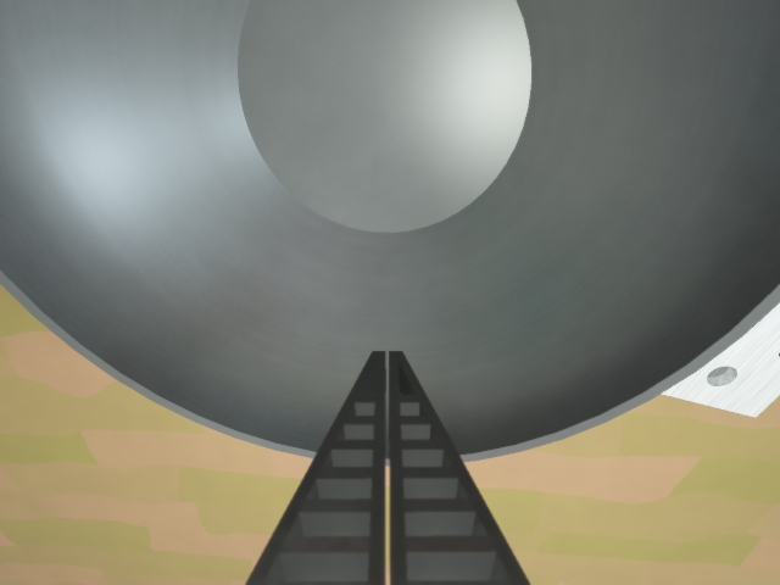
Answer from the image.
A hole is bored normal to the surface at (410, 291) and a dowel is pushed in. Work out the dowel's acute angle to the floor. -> 53 degrees
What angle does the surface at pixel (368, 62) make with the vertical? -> 90 degrees
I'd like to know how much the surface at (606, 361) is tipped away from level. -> 68 degrees
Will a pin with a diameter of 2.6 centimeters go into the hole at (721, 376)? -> no
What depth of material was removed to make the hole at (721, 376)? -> 0.7 centimeters
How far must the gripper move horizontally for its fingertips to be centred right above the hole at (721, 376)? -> 17.0 centimeters
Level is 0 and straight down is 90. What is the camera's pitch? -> 57 degrees
